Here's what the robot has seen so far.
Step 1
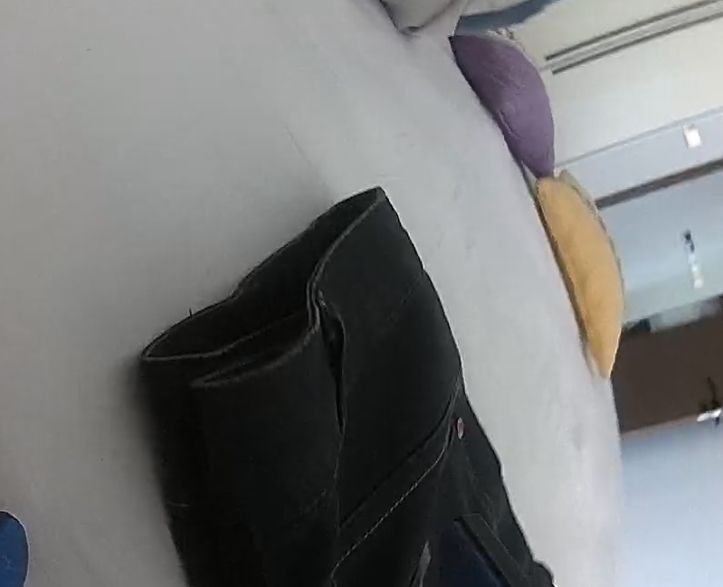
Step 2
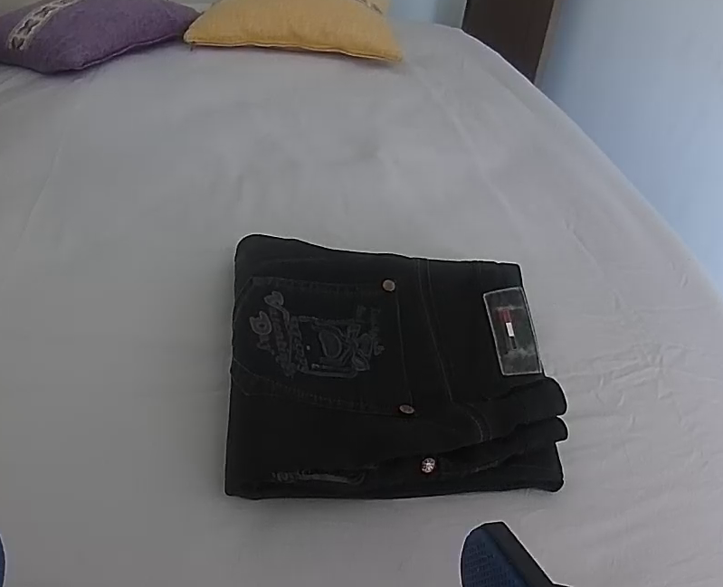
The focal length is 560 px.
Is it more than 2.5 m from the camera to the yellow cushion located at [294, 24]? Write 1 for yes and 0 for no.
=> 0
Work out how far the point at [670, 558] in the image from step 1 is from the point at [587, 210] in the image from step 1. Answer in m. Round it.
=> about 1.4 m
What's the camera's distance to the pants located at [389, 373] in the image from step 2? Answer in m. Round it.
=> about 0.4 m
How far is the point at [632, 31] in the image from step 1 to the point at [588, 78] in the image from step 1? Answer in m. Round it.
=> about 0.3 m
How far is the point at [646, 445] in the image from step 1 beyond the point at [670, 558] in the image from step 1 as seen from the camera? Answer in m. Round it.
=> about 0.6 m
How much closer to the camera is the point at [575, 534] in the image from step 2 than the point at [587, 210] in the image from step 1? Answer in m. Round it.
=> 0.9 m
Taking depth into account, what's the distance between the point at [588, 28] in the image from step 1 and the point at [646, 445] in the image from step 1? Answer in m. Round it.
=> about 1.9 m
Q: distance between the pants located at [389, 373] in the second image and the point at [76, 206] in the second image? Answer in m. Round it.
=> about 0.4 m
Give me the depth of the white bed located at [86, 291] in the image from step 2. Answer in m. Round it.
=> about 0.5 m
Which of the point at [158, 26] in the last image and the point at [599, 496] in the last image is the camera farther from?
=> the point at [158, 26] in the last image
